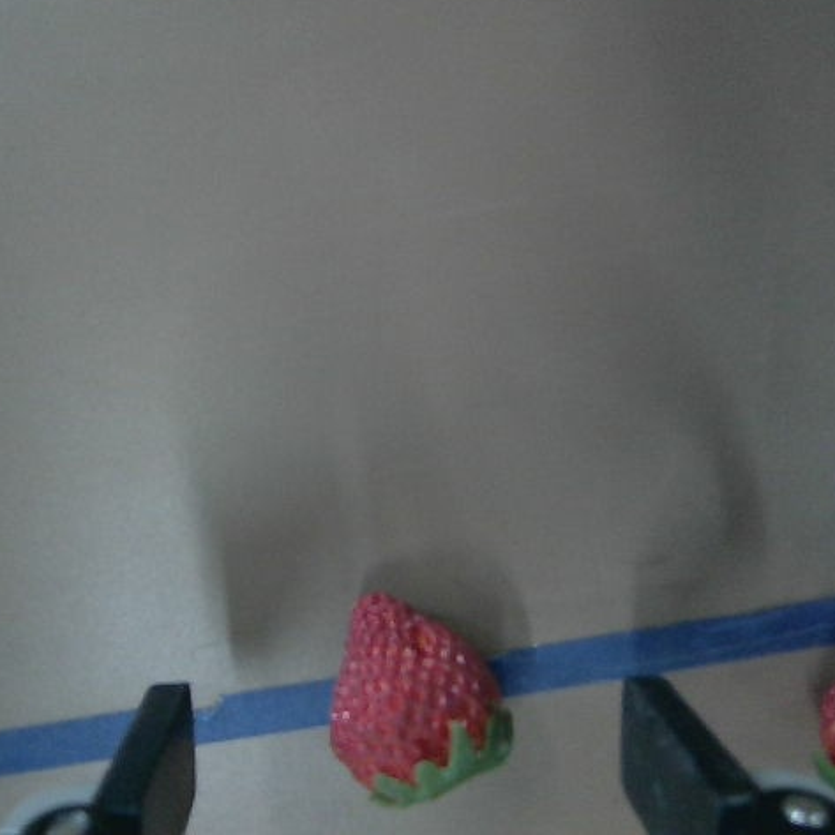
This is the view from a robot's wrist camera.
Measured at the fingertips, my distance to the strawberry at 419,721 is 0.8 in.
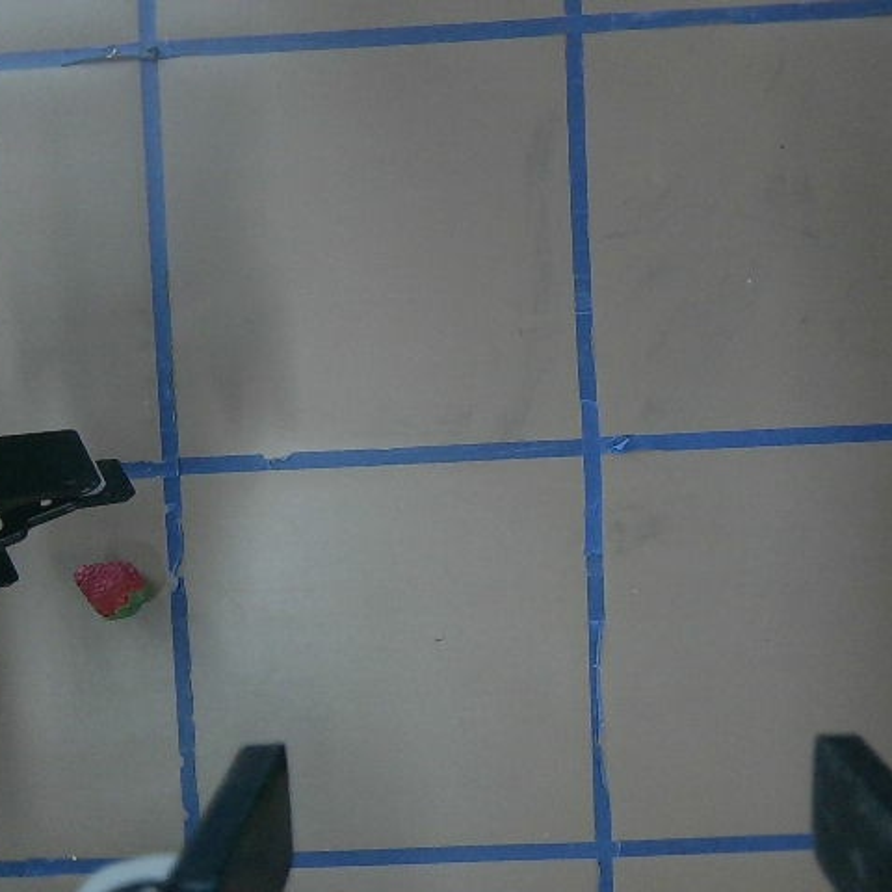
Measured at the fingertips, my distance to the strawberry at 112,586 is 15.0 in.
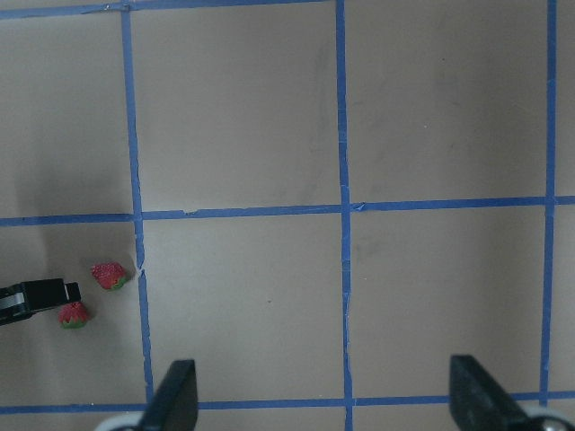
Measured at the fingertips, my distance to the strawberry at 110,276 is 14.8 in.
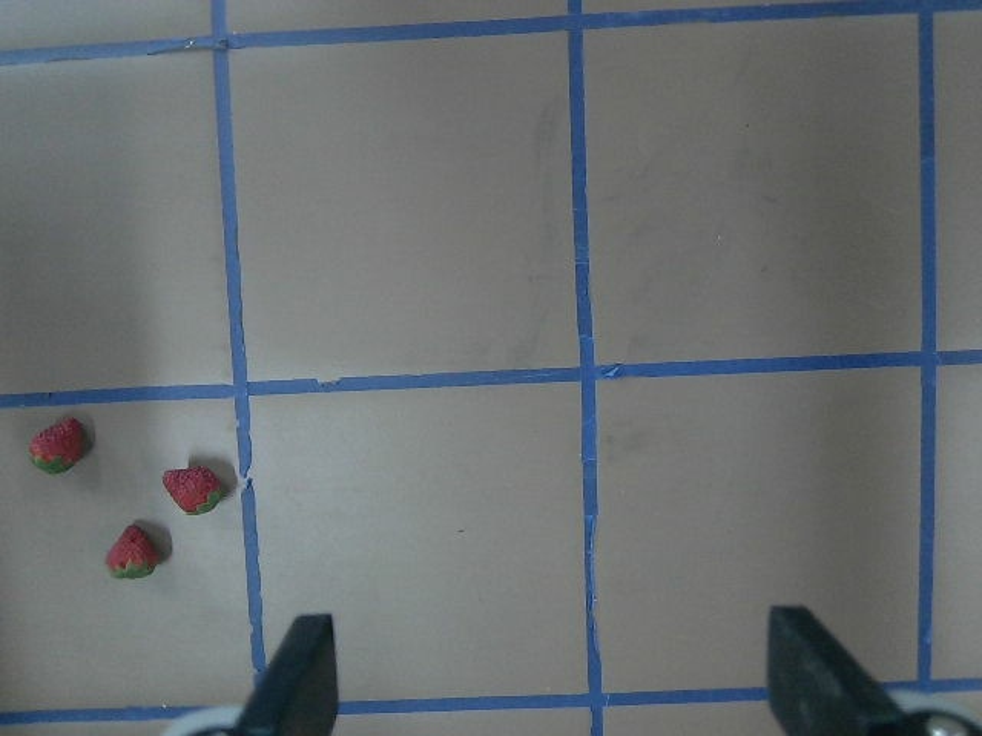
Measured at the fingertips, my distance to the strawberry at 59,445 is 17.7 in.
